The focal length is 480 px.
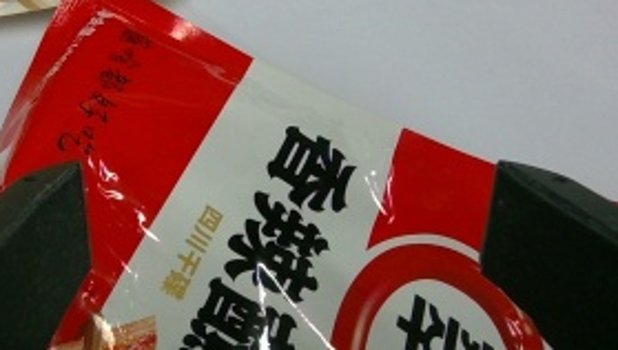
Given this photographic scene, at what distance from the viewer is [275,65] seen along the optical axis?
177mm

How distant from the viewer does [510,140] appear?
0.188 metres

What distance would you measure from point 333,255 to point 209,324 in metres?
0.041

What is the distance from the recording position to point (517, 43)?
21.9 centimetres

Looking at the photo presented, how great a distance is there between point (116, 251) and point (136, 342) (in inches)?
0.84

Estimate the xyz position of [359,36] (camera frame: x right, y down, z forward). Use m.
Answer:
(0.020, -0.056, 0.196)

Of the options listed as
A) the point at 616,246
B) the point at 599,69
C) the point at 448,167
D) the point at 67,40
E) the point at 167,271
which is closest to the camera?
the point at 616,246

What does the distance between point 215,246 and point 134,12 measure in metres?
0.086

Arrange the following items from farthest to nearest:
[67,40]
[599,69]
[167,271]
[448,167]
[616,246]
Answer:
[599,69] > [448,167] > [67,40] > [167,271] > [616,246]

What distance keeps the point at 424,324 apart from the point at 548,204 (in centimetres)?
6.4

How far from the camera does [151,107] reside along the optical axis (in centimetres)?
13.0

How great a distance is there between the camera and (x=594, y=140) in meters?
0.199

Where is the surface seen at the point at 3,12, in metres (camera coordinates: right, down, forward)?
(-0.105, -0.056, 0.150)

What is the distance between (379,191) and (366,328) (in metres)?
0.045

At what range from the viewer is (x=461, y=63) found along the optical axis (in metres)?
0.204

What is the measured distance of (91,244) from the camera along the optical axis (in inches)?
4.24

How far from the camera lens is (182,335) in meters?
0.113

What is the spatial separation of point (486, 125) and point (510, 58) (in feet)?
0.139

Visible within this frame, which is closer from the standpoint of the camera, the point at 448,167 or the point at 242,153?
the point at 242,153

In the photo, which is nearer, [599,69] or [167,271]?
[167,271]

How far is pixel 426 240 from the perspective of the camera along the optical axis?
0.505ft

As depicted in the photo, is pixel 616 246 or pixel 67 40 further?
pixel 67 40

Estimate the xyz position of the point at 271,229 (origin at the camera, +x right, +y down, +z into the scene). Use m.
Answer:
(-0.011, 0.015, 0.137)
